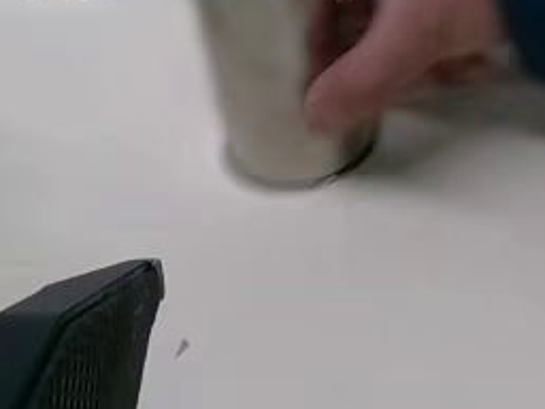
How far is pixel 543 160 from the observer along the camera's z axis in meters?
0.27

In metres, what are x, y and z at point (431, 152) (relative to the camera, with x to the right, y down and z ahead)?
(0.054, -0.018, 0.283)

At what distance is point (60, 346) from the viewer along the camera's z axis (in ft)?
0.24

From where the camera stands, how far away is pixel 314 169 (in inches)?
11.08

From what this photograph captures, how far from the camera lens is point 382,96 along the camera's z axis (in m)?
0.26

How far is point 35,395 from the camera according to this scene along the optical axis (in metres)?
0.07

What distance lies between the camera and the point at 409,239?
0.848 ft

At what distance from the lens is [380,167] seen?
0.28 meters

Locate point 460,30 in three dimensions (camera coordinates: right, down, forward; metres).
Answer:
(0.056, -0.052, 0.247)

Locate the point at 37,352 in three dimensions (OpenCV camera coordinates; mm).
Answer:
(-20, 13, 74)

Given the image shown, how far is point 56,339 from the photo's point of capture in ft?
0.25

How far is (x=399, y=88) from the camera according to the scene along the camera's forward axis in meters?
0.26
